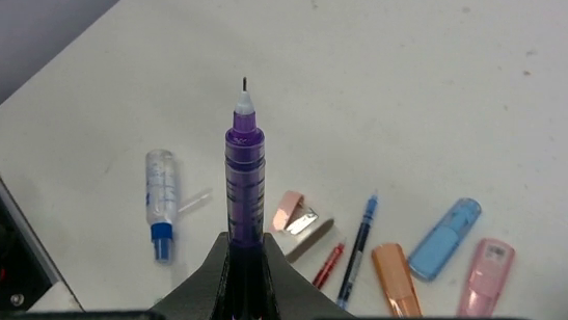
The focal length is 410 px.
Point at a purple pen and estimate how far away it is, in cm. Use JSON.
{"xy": [245, 140], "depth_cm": 9.0}
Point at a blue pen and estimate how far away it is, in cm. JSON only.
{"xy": [358, 249], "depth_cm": 37.5}
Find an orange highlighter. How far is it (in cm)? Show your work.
Location: (390, 263)
Opposite edges: (381, 286), (410, 277)
Apparent span = √((410 − 381)² + (286 − 277)²) = 30 px
Real span ≈ 2.5 cm
Depth = focal length × real span / apparent span = 410 × 2.5 / 30 = 34.2 cm
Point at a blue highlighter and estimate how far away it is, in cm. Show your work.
Location: (432, 255)
Opposite edges: (433, 228), (456, 247)
Apparent span = √((456 − 433)² + (247 − 228)²) = 30 px
Real span ≈ 2.4 cm
Depth = focal length × real span / apparent span = 410 × 2.4 / 30 = 32.8 cm
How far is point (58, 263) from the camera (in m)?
0.467
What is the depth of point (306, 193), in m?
0.419
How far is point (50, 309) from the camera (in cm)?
43.5
